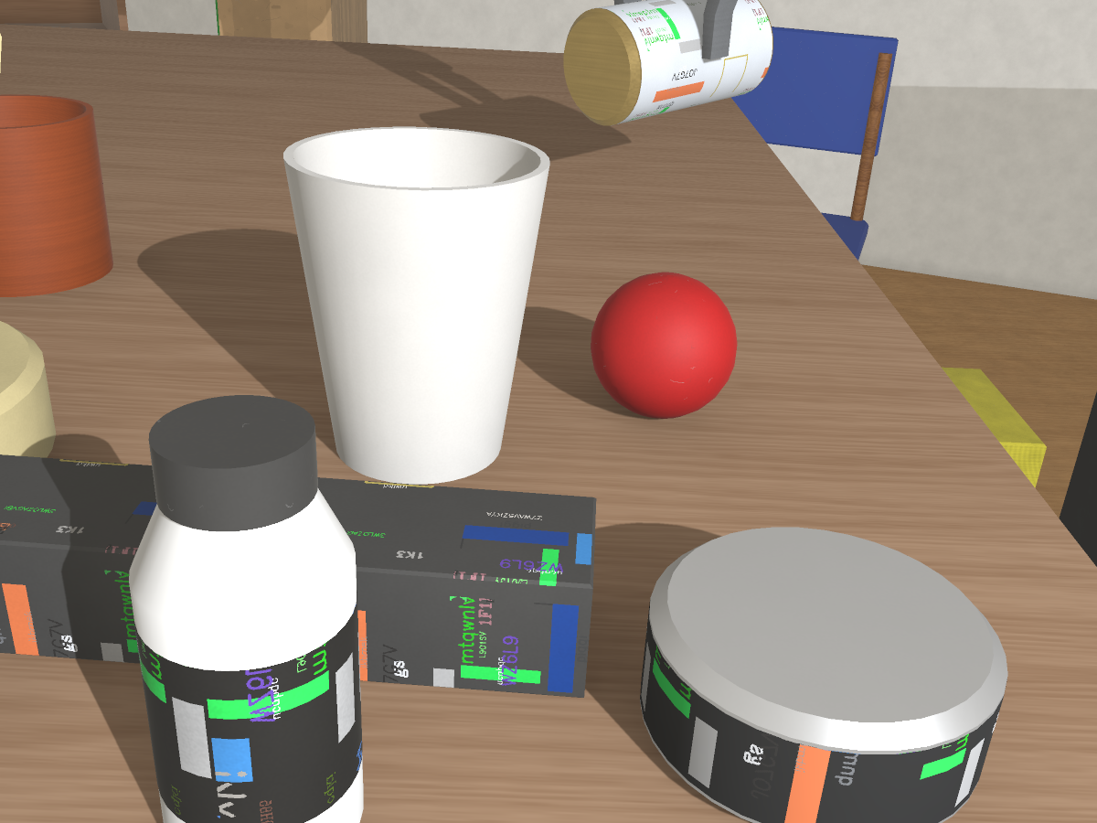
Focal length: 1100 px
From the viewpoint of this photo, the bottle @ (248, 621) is 20.1 centimetres away.
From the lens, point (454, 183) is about 40.2 centimetres away.
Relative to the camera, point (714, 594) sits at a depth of 27.1 centimetres.
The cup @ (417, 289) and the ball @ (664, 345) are 10.4 centimetres apart.
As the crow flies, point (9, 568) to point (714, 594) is 17.7 centimetres.
